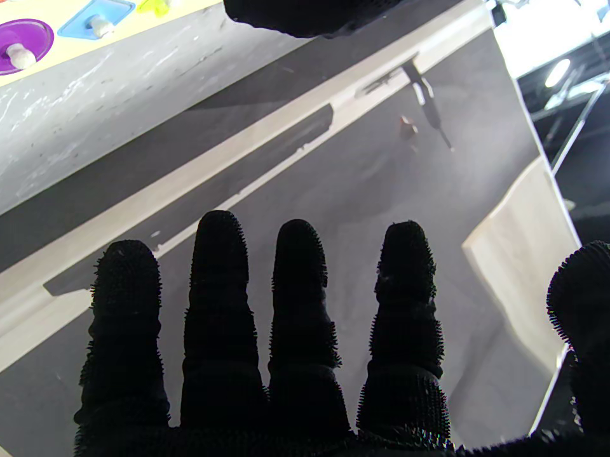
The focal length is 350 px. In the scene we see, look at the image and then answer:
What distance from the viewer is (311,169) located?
0.691 meters

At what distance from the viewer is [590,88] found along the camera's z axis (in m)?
4.141

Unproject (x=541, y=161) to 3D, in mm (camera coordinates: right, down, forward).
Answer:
(783, -222, 1151)

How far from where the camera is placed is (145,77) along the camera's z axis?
14.68 inches

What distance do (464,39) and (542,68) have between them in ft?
15.462

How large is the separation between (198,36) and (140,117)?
0.160 meters

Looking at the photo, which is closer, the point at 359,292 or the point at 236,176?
the point at 236,176

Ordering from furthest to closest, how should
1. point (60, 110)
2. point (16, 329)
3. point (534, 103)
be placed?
point (534, 103)
point (16, 329)
point (60, 110)

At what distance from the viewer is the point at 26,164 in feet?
1.201

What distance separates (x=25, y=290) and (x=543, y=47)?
5430 millimetres

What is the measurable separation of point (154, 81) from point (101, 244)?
24.7cm

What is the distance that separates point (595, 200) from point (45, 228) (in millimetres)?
4917

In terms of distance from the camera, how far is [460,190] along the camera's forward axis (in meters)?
0.924

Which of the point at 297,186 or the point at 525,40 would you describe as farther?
the point at 525,40

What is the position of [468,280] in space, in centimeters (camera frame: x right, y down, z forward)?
(43.3, 13.7, 91.8)

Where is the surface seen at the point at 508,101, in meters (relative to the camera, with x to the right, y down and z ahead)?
(0.627, -0.392, 1.070)

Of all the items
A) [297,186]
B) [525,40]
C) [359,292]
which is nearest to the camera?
[297,186]

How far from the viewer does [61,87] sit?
28.7 centimetres

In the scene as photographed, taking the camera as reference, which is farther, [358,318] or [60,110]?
[358,318]

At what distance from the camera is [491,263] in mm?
975

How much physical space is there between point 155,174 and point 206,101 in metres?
0.154

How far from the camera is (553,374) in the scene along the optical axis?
1.111 m

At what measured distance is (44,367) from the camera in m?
0.447
